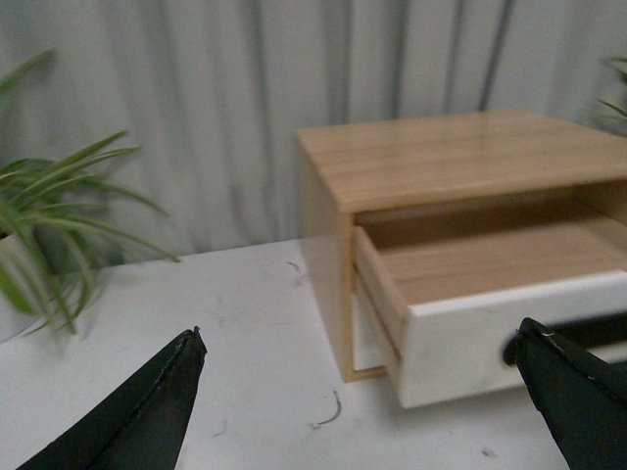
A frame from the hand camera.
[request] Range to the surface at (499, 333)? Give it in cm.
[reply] 22.3 cm
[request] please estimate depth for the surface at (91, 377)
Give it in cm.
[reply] 42.8 cm
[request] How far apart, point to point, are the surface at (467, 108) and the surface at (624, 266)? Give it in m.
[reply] 0.337 m
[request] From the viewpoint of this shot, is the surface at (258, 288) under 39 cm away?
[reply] no
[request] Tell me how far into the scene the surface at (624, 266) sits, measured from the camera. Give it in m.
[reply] 0.354 m
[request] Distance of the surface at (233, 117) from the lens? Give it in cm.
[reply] 54.8 cm
